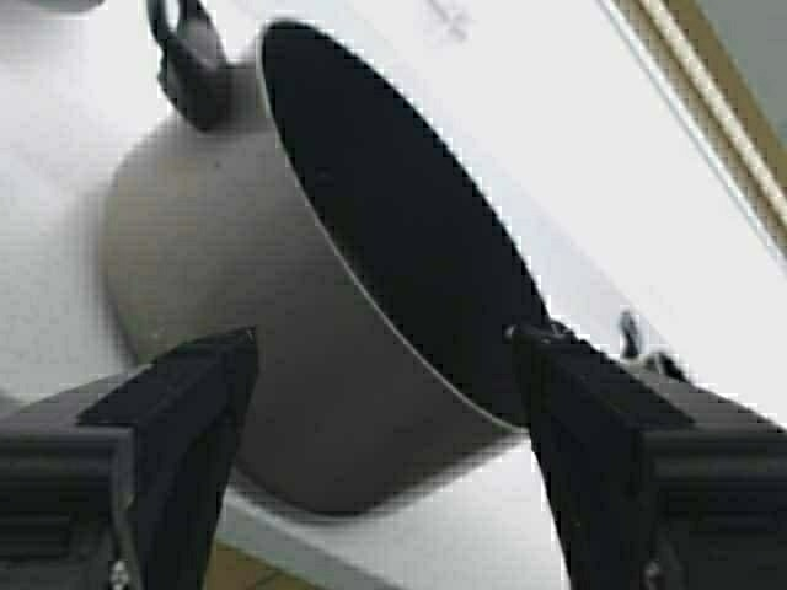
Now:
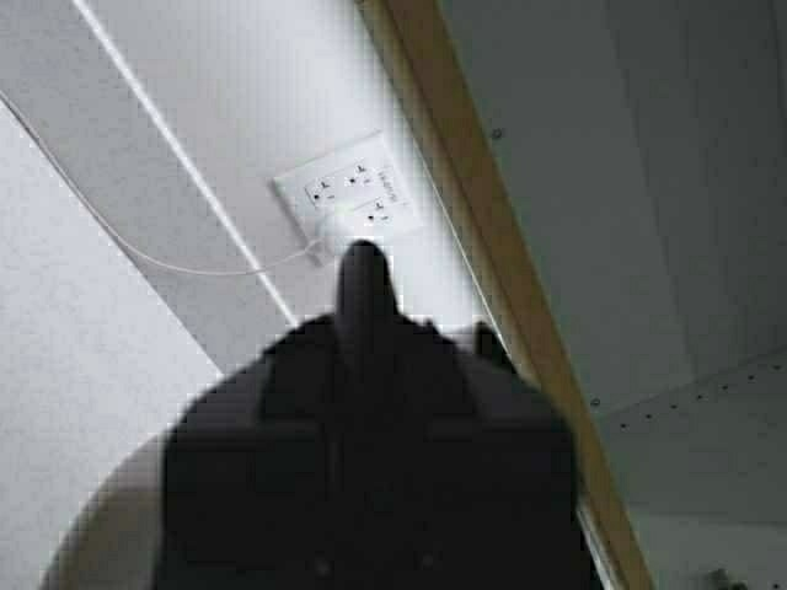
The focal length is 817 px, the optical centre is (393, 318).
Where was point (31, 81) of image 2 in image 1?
out of view
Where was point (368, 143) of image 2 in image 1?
out of view
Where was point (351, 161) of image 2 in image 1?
out of view
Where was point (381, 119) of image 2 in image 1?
out of view
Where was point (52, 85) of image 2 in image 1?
out of view
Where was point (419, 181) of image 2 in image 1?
out of view
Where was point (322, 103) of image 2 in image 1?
out of view
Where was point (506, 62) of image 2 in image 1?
out of view
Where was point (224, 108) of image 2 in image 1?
out of view
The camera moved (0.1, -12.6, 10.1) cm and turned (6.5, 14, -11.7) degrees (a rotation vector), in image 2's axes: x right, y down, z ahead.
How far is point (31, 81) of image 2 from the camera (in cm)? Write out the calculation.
Same point in image 1: out of view, so can't triangulate
Depth by eye ≈ 62.7 cm
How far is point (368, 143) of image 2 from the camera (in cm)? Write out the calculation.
Same point in image 1: out of view, so can't triangulate
Depth by eye ≈ 73.1 cm
